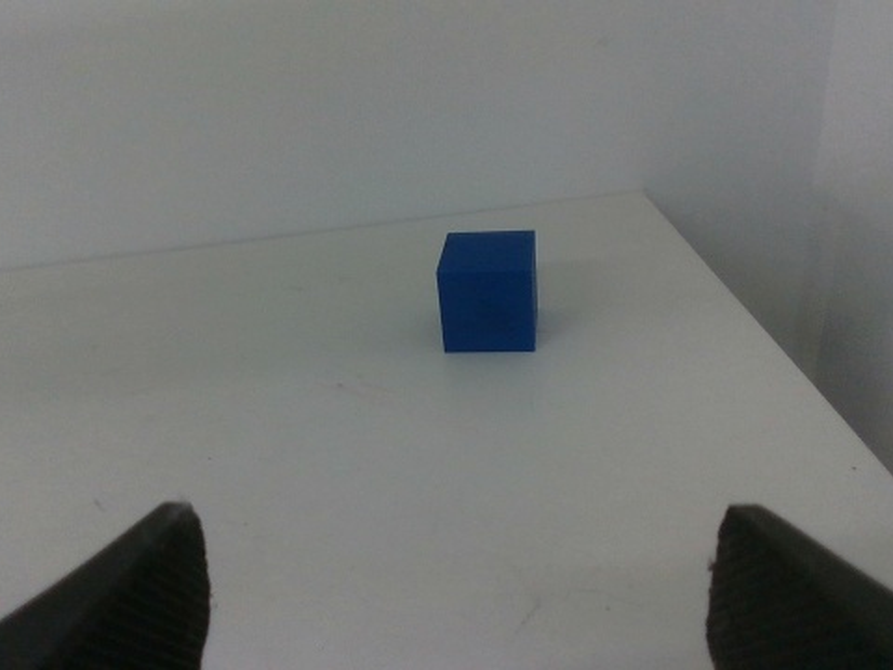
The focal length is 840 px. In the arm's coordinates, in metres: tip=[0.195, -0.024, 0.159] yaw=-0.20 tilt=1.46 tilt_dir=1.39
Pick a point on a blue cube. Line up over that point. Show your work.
Blue cube: pixel (486, 293)
Where the gripper would land: below the picture
Offset right in the picture ≈ 0.018 m
Offset up in the picture ≈ 0.307 m
Picture right, in the arm's axes = (cos(yaw), sin(yaw)) = (cos(-0.20), sin(-0.20)) = (0.980, -0.199)
Picture up, in the arm's axes = (-sin(yaw), cos(yaw)) = (0.199, 0.980)
Move = offset right × picture right + offset up × picture up = 0.018 × (0.980, -0.199) + 0.307 × (0.199, 0.980) = (0.079, 0.297) m
New position = tip + move = (0.195, -0.024) + (0.079, 0.297) = (0.274, 0.273) m
Distance to move = √(0.079² + 0.297²) = 0.307 m
Lined up to begin with (within 0.02 m)? 0.307 ≥ 0.02, so no
